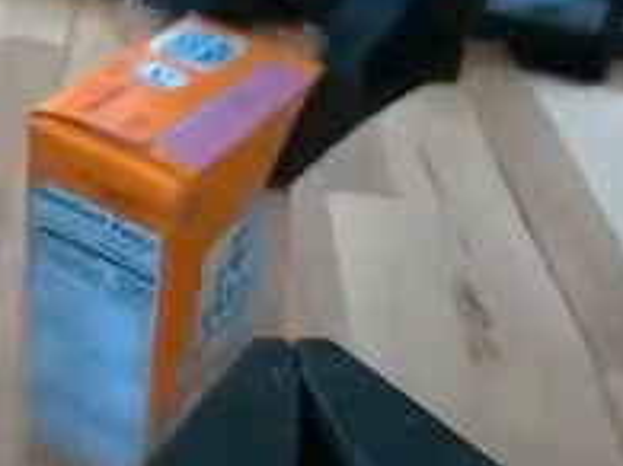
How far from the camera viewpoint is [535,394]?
37.9cm

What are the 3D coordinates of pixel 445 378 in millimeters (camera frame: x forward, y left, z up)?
(375, -46, -51)

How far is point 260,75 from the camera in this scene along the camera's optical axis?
265 mm

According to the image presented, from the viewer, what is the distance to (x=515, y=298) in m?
0.427

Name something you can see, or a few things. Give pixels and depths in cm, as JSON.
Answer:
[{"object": "box", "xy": [151, 250], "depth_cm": 23.8}]

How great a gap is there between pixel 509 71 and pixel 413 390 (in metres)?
0.306

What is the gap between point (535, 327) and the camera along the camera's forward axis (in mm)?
413

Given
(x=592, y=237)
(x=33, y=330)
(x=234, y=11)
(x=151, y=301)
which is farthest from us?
(x=592, y=237)

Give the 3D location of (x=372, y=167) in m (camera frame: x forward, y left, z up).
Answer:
(0.493, -0.027, 0.031)

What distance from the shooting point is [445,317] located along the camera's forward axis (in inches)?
16.00

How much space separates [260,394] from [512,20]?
9.34 inches

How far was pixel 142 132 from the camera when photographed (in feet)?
0.771

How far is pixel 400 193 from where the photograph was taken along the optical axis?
47.7 centimetres

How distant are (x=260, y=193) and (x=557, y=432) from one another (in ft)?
0.516

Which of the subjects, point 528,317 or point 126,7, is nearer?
point 528,317

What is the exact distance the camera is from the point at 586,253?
0.466 metres

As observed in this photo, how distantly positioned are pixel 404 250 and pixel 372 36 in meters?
0.170

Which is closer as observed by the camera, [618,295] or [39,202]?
[39,202]
